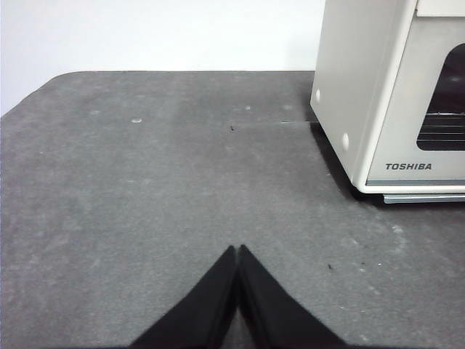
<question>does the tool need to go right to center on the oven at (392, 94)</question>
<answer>Yep.</answer>
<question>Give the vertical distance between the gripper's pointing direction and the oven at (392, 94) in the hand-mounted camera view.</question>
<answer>Jog 4.0 cm up.</answer>
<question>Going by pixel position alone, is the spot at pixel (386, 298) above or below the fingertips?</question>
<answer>The spot at pixel (386, 298) appears below the fingertips in the photo.</answer>
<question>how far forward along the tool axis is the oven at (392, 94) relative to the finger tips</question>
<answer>15.0 cm ahead.</answer>
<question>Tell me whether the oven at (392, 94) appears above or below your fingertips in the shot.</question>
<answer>In the shot, the oven at (392, 94) is above the fingertips.</answer>
